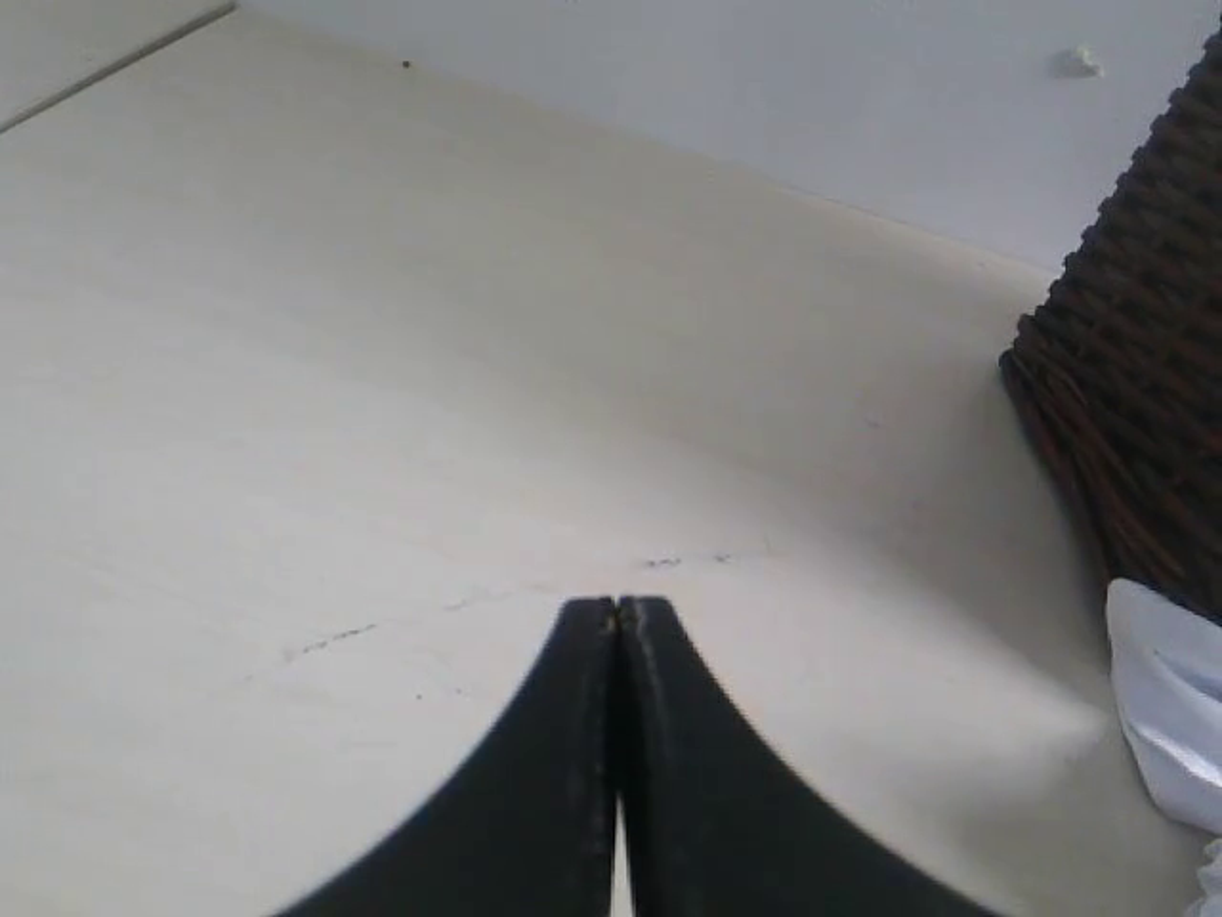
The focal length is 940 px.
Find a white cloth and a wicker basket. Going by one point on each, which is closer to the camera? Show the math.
White cloth: at (1165, 648), depth ≈ 34.5 cm
Wicker basket: at (1114, 367), depth ≈ 40.6 cm
Compare the depths: 34.5 < 40.6
Closer: white cloth
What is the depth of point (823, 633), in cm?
33.7
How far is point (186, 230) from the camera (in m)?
0.43
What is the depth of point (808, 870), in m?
0.06
